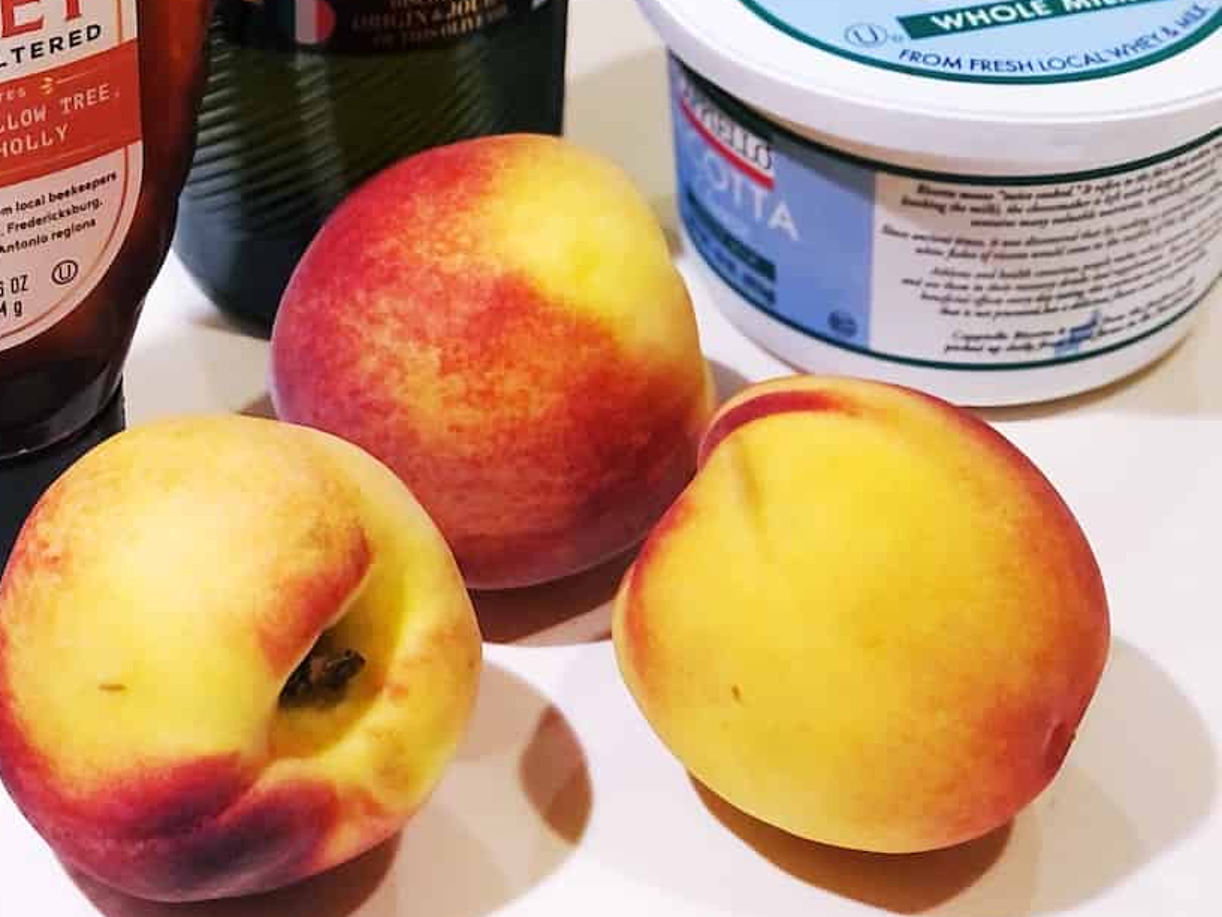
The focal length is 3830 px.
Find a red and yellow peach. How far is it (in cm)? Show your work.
Pixel: (225, 660)
Edge pixels: (9, 790), (436, 531)
Span in pixels = sqrt((436 - 9)^2 + (790 - 531)^2) = 499 px
Actual span ≈ 6.9 cm
Depth = focal length * actual span / span in pixels = 3830 * 6.9 / 499 = 53.0 cm
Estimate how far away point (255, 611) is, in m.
0.518
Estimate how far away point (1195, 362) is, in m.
0.645
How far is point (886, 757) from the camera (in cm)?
52.5
